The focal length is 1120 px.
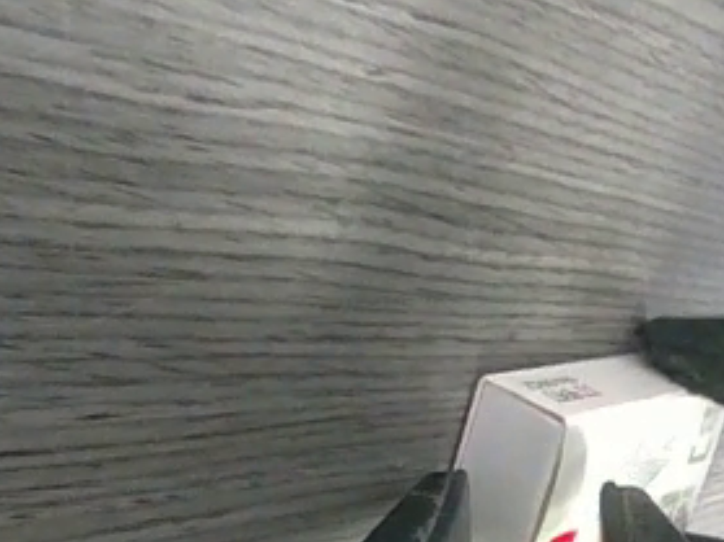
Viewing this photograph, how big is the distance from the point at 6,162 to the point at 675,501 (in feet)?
0.409

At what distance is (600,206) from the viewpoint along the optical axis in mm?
161

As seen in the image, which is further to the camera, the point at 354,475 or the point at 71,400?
the point at 354,475

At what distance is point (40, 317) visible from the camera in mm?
99

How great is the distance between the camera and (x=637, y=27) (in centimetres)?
15.2

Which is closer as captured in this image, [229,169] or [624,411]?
[229,169]

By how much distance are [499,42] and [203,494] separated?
0.199ft

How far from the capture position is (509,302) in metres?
0.151

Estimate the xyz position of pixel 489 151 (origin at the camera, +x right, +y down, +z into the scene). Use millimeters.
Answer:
(16, -14, 137)

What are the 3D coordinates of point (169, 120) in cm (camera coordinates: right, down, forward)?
(-1.6, -1.3, 10.2)

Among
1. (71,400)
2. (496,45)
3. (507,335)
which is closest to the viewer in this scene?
(71,400)

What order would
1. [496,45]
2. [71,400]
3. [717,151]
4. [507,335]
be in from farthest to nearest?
[717,151] → [507,335] → [496,45] → [71,400]

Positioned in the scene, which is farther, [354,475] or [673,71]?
[673,71]

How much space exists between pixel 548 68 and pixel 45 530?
0.259 feet

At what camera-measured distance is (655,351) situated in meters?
0.176

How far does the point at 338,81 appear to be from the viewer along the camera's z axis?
0.115 m

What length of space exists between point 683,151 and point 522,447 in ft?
0.192

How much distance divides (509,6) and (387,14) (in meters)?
0.020

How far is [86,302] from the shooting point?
0.336 ft

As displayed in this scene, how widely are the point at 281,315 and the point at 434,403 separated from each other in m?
0.034

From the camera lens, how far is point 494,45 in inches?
5.15

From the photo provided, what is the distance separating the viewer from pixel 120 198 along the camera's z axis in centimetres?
10.2

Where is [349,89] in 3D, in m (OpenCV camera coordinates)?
(-0.001, -0.018, 0.116)
